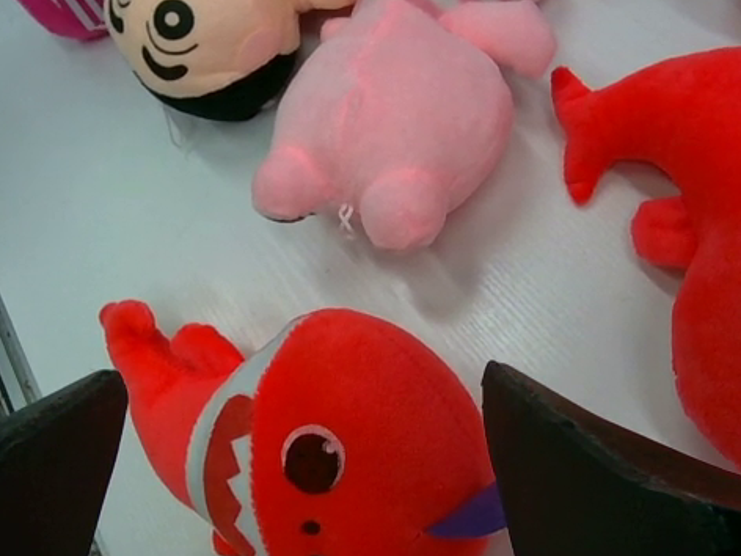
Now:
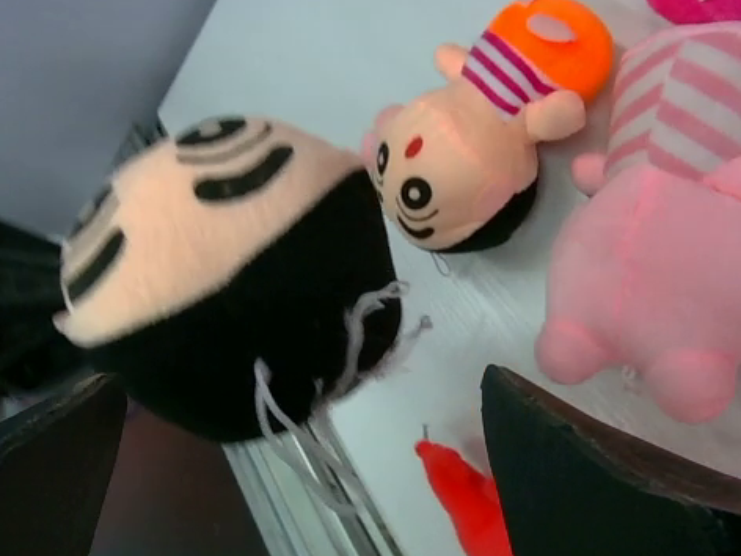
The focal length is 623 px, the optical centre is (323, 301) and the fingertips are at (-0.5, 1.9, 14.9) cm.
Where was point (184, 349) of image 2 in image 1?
out of view
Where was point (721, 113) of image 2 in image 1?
out of view
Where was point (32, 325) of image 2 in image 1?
out of view
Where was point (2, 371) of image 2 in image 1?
out of view
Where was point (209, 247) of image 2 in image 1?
out of view
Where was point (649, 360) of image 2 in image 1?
[367, 179]
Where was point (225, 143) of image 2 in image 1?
out of view
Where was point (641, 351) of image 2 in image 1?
[361, 169]
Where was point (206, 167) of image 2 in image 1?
out of view
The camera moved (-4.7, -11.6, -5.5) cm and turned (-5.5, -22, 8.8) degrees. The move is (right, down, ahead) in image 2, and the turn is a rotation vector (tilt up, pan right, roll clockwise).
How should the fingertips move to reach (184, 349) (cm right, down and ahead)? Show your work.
Same point in image 1: out of view, so can't triangulate
Depth by eye ≈ 16.3 cm
Right of the camera = (x − centre x) × depth / focal length = (184 − 323) × 16.3 / 623 = -3.6 cm
Down from the camera = (y − centre y) × depth / focal length = (349 − 301) × 16.3 / 623 = 1.3 cm
From the fingertips = (right, down, depth) − fingertips = (-3.6, 1.3, 16.3) − (-0.5, 1.9, 14.9) = (-3.1, -0.6, 1.4) cm
Is that point where the fingertips would close? maybe
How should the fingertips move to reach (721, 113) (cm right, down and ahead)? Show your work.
Same point in image 1: out of view, so can't triangulate
Depth by eye ≈ 28.4 cm
Right of the camera ≈ 18.4 cm
Down from the camera ≈ -8.7 cm
From the fingertips = (right, down, depth) − fingertips = (18.4, -8.7, 28.4) − (-0.5, 1.9, 14.9) = (18.9, -10.6, 13.5) cm
Is that point where the fingertips would close? no
